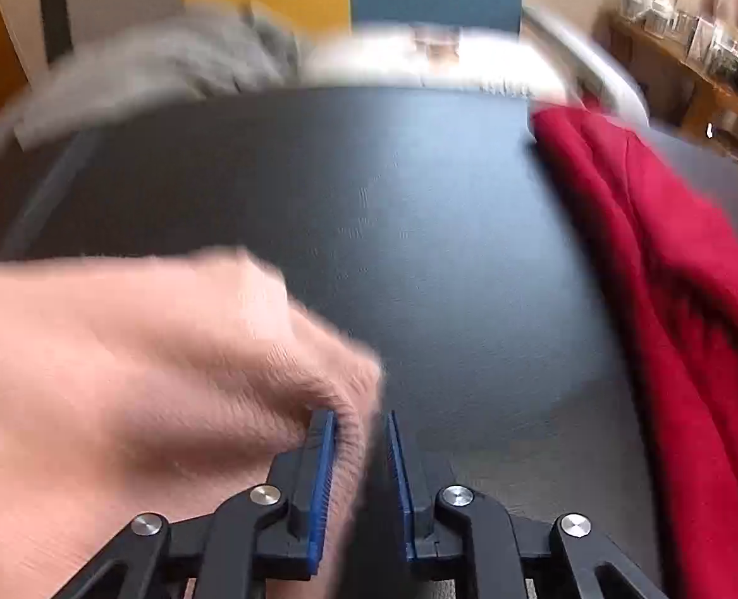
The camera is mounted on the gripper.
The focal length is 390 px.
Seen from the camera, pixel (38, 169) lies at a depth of 318 millimetres.
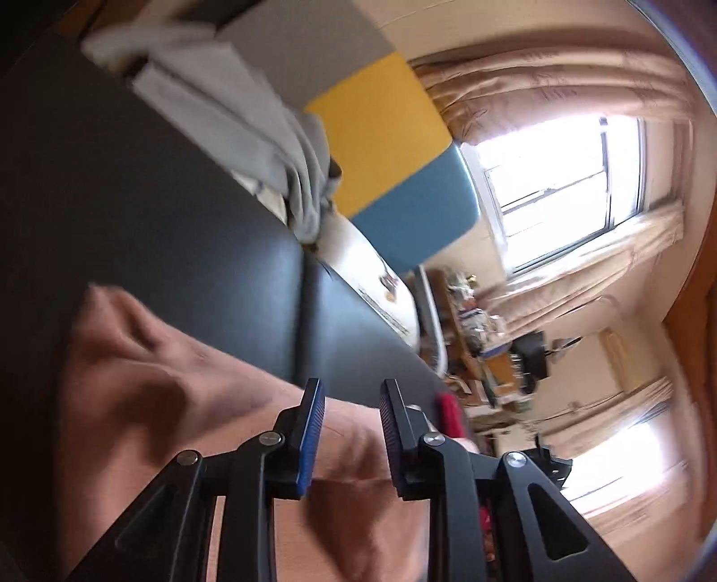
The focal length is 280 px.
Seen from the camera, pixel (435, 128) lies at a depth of 677 millimetres.
